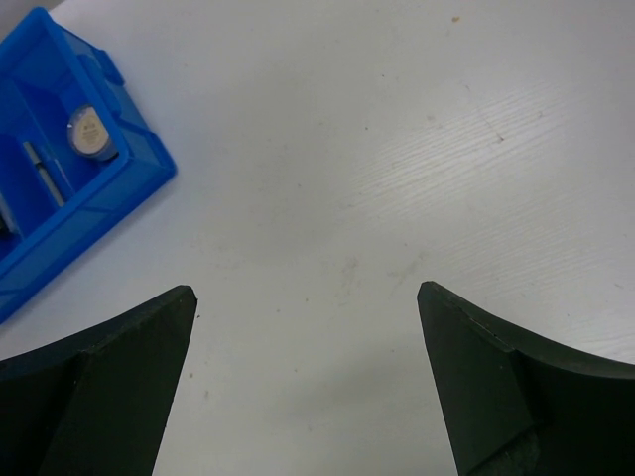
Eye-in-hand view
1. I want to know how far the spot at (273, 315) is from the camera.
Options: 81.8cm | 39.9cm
39.9cm
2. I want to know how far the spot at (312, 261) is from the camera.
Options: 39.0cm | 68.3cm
39.0cm
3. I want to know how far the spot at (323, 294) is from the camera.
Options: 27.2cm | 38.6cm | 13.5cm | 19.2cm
38.6cm
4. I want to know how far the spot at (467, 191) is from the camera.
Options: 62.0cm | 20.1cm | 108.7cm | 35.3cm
35.3cm
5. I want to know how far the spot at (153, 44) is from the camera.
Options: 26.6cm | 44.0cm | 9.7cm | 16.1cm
44.0cm
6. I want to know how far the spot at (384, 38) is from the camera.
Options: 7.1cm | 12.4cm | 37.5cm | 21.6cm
37.5cm
